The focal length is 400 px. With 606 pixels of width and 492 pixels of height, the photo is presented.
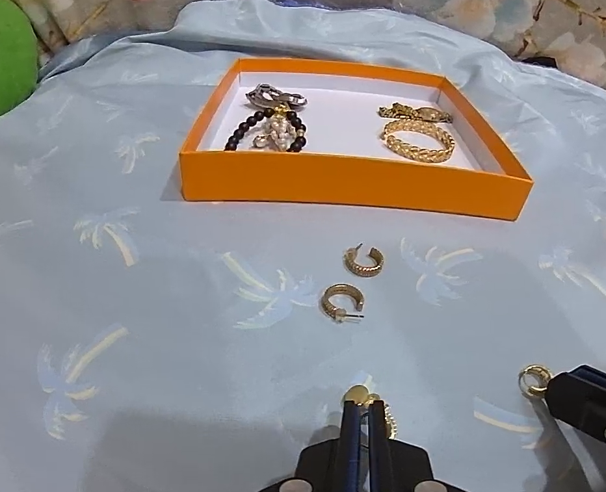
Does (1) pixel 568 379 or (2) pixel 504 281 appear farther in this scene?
(2) pixel 504 281

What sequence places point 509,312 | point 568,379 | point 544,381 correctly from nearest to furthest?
point 568,379 → point 544,381 → point 509,312

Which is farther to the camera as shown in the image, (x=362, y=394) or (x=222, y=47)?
(x=222, y=47)

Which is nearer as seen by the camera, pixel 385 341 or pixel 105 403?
pixel 105 403

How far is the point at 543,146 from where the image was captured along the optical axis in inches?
12.67

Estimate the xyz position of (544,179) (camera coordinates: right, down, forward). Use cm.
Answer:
(19.2, -6.1, 28.0)

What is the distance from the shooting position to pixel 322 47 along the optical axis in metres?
0.40

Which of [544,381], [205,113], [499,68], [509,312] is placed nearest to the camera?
[544,381]

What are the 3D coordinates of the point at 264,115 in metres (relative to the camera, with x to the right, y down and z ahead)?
(-0.030, -0.098, 0.287)

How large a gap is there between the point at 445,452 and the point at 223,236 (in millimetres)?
142

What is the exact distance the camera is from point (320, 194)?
221mm

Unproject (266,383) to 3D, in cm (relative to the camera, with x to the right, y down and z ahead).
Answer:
(-1.4, 4.8, 13.7)

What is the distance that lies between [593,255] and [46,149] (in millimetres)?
414

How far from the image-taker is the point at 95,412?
0.12 metres

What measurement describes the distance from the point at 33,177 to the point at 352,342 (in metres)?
0.26

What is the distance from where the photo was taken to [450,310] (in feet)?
0.55

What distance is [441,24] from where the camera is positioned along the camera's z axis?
1.565ft

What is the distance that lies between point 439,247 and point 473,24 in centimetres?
45.1

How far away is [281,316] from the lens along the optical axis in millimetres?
161

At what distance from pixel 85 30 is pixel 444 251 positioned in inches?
22.07

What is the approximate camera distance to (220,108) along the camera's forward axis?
11.60 inches

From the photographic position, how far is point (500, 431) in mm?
122

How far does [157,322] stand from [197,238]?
5.4 centimetres
